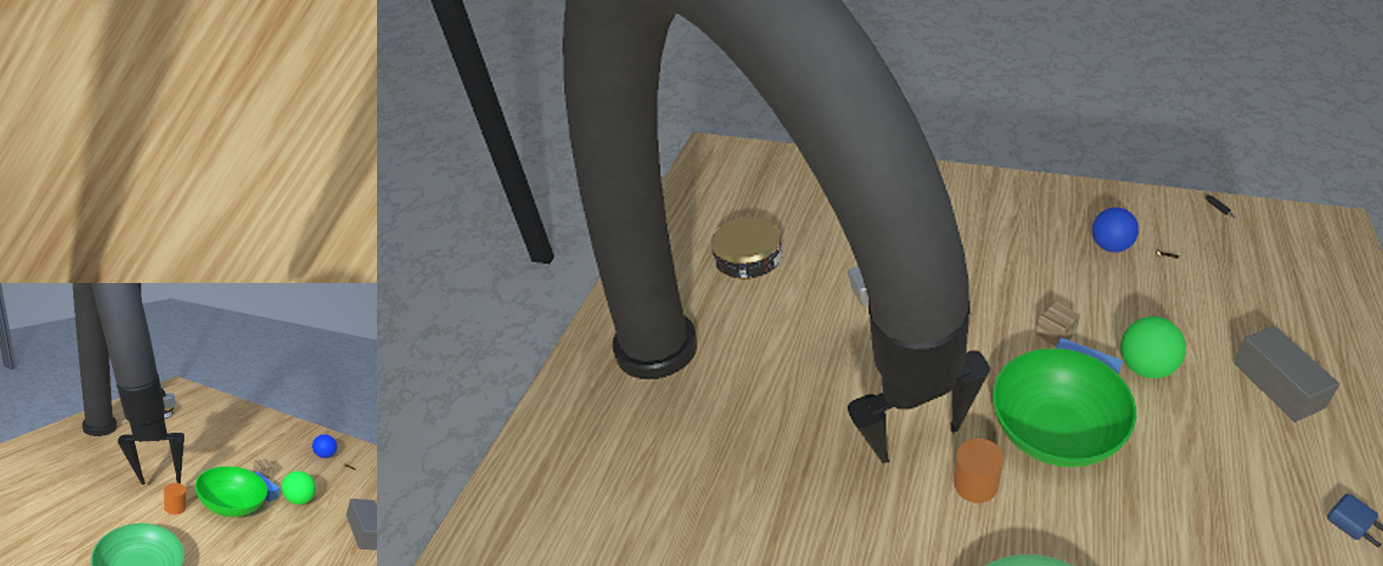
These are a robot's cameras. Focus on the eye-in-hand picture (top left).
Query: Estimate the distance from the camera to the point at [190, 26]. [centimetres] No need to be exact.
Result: 15
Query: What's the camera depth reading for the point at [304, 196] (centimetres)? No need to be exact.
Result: 16
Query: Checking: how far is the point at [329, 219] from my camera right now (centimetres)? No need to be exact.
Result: 16
